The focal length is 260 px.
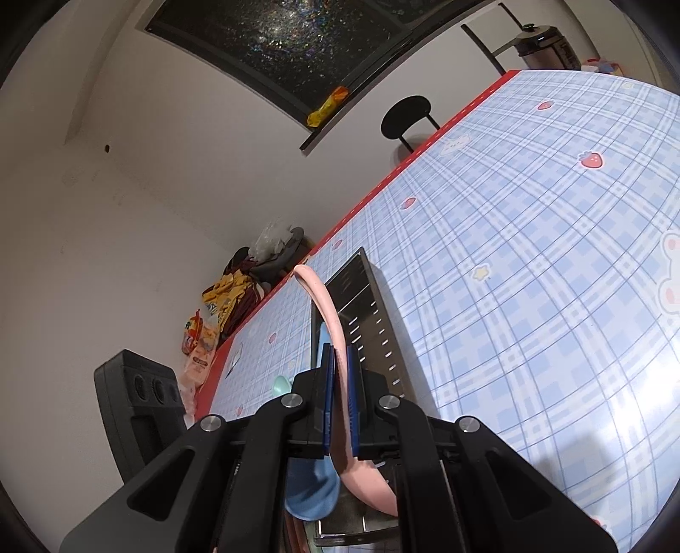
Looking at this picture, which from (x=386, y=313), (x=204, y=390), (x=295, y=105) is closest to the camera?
(x=386, y=313)

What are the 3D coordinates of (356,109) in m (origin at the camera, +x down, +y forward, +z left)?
(-0.787, 1.004, -0.082)

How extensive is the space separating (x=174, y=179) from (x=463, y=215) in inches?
60.53

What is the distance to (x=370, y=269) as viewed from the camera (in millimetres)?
267

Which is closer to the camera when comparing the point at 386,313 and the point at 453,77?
the point at 386,313

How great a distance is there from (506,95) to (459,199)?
276 mm

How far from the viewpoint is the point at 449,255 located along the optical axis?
24.0cm

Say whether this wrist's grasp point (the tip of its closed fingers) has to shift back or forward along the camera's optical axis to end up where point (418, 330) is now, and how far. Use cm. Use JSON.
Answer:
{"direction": "forward", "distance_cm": 9.1}

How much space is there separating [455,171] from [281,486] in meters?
0.378

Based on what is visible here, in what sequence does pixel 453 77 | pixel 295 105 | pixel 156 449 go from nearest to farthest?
pixel 156 449, pixel 453 77, pixel 295 105

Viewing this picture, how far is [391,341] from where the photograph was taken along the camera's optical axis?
0.589ft

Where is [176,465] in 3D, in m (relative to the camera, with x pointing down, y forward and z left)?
(0.049, 0.047, 0.044)

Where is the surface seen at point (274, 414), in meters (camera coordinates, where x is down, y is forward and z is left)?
(0.041, 0.073, 0.020)

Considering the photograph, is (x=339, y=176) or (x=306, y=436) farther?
(x=339, y=176)

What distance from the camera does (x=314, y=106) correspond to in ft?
3.535

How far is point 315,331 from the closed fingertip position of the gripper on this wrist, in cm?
16.0

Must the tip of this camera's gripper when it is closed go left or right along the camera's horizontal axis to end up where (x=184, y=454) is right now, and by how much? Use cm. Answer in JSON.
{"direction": "left", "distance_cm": 4.4}

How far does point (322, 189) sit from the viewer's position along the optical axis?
125.4cm

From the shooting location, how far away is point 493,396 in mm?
130

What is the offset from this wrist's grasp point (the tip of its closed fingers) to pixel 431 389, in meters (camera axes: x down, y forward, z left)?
(0.042, 0.044, -0.067)

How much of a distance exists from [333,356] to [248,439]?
0.056 m

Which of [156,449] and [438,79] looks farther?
[438,79]

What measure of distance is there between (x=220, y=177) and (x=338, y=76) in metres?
0.804

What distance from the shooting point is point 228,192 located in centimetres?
127.3

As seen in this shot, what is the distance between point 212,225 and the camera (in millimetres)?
1390

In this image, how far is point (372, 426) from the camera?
72 millimetres

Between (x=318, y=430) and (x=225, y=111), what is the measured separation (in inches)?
55.52
